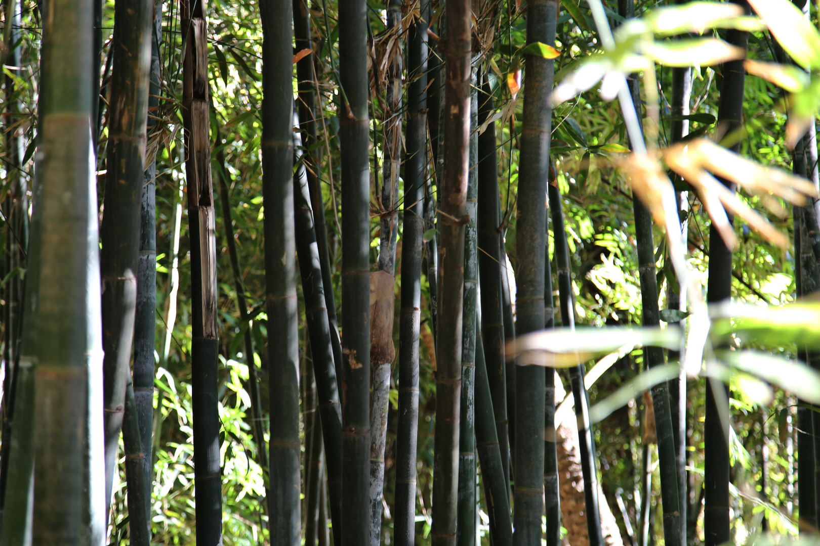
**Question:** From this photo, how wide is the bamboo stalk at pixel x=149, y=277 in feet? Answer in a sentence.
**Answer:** The bamboo stalk at pixel x=149, y=277 is roughly 0.2 feet across.

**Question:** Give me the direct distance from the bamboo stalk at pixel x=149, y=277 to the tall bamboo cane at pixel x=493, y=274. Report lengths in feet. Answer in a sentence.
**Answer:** The 3D distance between the bamboo stalk at pixel x=149, y=277 and the tall bamboo cane at pixel x=493, y=274 comes to 4.1 feet.

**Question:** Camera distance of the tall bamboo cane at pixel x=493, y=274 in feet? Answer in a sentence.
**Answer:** Relative to the camera, the tall bamboo cane at pixel x=493, y=274 sits at a depth of 11.6 feet.

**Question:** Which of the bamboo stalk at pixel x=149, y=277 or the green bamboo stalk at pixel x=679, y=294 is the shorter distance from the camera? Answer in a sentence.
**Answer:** Of the green bamboo stalk at pixel x=679, y=294 and the bamboo stalk at pixel x=149, y=277, the one nearer the lens is the bamboo stalk.

